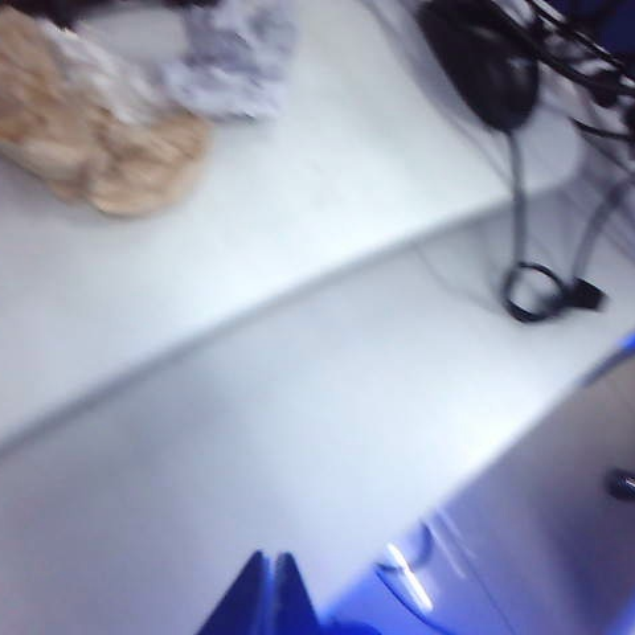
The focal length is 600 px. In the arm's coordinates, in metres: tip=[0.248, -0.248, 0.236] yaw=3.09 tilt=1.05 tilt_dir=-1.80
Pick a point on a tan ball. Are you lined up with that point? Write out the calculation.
Tan ball: at (68, 125)
Where the gripper would land if lowered straight down: (163, 620)
Offset right in the image: about -0.073 m
Offset up in the image: about 0.171 m
Image right, in the arm's axes = (cos(yaw), sin(yaw)) = (cos(3.09), sin(3.09)) = (-0.999, 0.052)
Image up, in the arm's axes = (-sin(yaw), cos(yaw)) = (-0.052, -0.999)
Move = offset right * image right + offset up * image up = -0.073 * (-0.999, 0.052) + 0.171 * (-0.052, -0.999) = (0.064, -0.175) m
Target = tip + move = (0.248, -0.248) + (0.064, -0.175) = (0.312, -0.423) m
Distance to move = sqrt(0.064^2 + (-0.175)^2) = 0.186 m
Lined up (within 0.02 m)? 0.186 >= 0.02, so no
